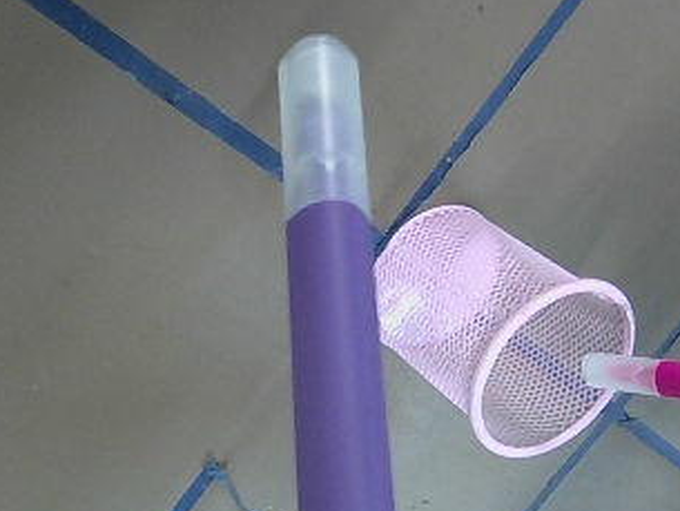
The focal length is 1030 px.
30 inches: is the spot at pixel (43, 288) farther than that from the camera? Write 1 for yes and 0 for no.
0
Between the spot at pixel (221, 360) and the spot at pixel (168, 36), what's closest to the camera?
The spot at pixel (168, 36)
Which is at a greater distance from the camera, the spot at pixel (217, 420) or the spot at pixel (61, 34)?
The spot at pixel (217, 420)
